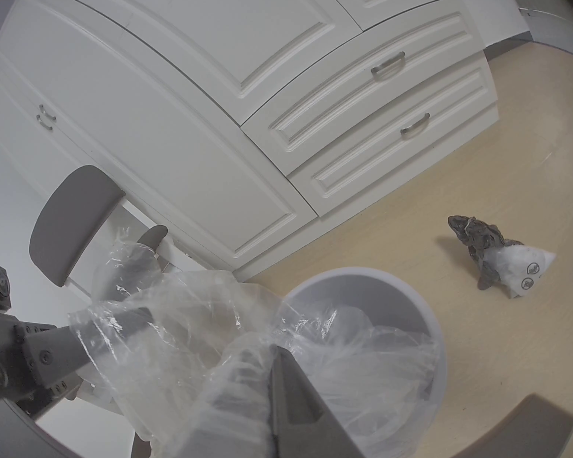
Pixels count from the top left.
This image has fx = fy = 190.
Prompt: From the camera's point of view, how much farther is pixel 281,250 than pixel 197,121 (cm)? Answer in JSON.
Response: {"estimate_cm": 29.3}

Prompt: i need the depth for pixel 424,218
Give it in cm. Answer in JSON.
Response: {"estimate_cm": 46.2}

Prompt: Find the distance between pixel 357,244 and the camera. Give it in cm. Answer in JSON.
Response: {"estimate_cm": 56.5}

